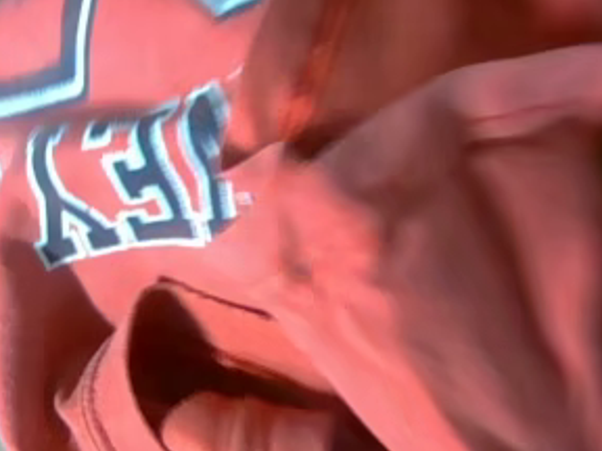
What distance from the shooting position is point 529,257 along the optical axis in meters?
0.154

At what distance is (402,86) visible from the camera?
0.153 metres

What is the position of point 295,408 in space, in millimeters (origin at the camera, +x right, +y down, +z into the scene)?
(-1, 44, 160)

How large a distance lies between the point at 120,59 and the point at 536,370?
11.9 cm

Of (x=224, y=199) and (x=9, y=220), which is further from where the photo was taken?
(x=9, y=220)

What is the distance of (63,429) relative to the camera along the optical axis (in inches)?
7.35

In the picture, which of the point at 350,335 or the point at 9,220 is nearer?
the point at 350,335

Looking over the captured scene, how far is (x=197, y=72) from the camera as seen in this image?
0.151 m

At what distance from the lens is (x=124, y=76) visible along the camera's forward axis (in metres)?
0.160

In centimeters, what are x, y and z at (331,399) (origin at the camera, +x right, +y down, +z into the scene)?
(0.7, 4.1, 15.8)

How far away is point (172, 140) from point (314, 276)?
0.044 metres

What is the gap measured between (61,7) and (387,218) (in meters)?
0.099

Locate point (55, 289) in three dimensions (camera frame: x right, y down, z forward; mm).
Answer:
(-67, 17, 178)

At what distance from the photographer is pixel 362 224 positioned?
0.135m

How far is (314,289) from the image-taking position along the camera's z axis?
13.8 centimetres

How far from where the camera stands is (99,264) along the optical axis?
169mm

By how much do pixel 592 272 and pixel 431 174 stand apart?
4.8cm

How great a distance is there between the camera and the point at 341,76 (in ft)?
0.490

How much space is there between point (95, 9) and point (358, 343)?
101mm
